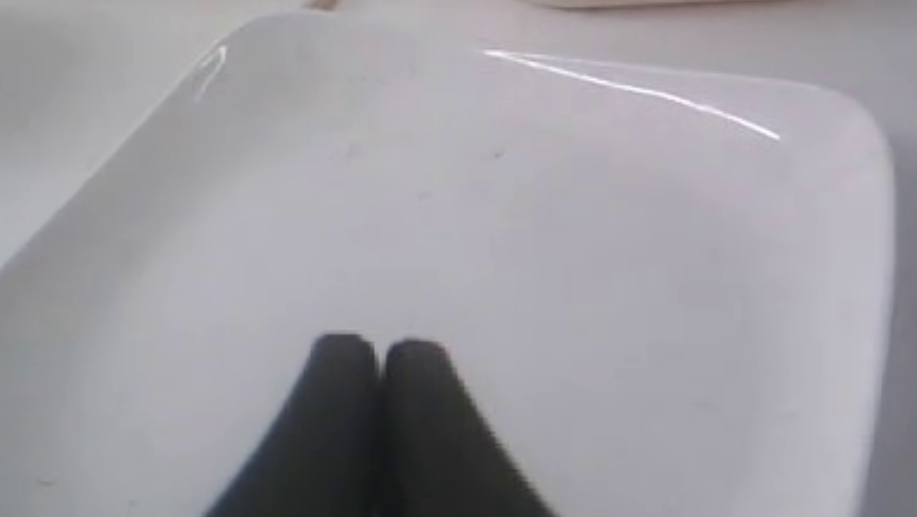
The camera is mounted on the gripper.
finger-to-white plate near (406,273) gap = 22.7 cm
